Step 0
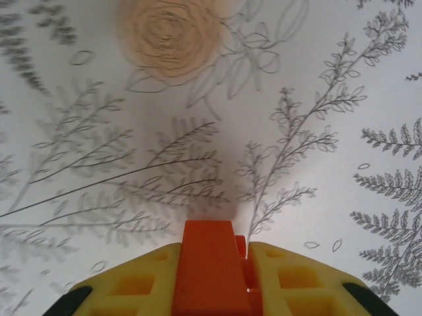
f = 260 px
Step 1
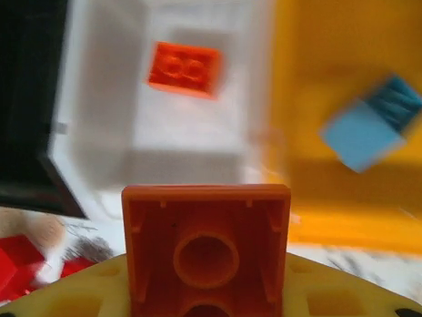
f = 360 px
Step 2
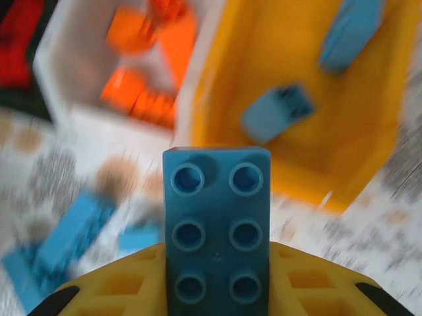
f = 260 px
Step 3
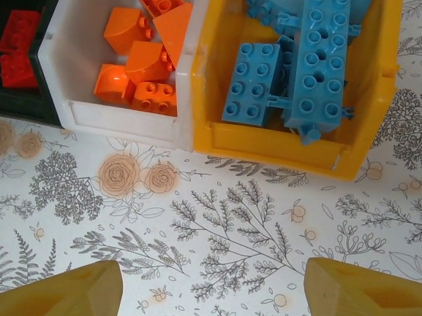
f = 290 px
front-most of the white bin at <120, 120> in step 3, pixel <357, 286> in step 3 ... pixel <357, 286> in step 3
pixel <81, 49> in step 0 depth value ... 100 mm
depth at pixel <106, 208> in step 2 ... 220 mm
